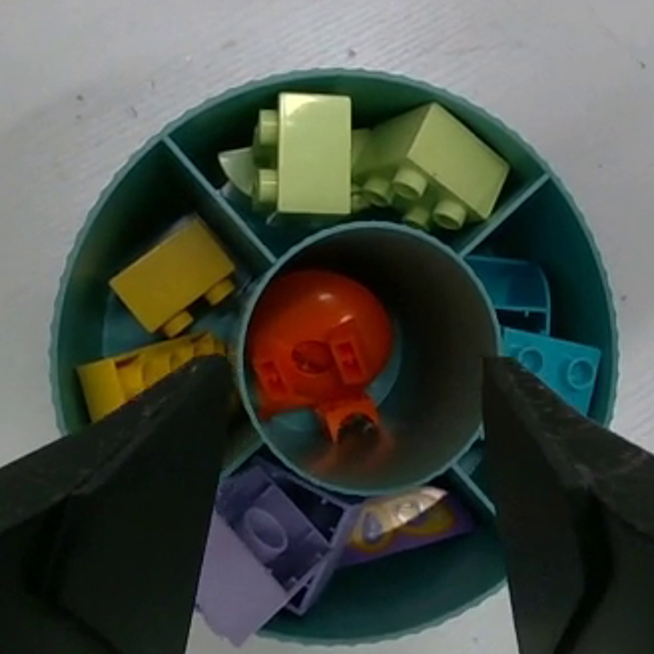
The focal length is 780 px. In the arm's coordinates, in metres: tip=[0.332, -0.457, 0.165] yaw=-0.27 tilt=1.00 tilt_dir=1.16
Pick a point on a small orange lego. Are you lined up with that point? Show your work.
Small orange lego: at (320, 341)
Where the gripper would land if lowered straight down: (299, 371)
Gap right in the picture ≈ 0.006 m
Gap up in the picture ≈ 0.009 m
Picture right, in the arm's axes = (cos(yaw), sin(yaw)) = (cos(-0.27), sin(-0.27)) = (0.964, -0.267)
Picture up, in the arm's axes = (-sin(yaw), cos(yaw)) = (0.267, 0.964)
Move = gap right × picture right + gap up × picture up = 0.006 × (0.964, -0.267) + 0.009 × (0.267, 0.964) = (0.008, 0.007) m
Target = tip + move = (0.332, -0.457) + (0.008, 0.007) = (0.340, -0.450) m
Length of the move = √(0.008² + 0.007²) = 0.011 m
Lined up (within 0.02 m)? 0.011 < 0.02, so yes
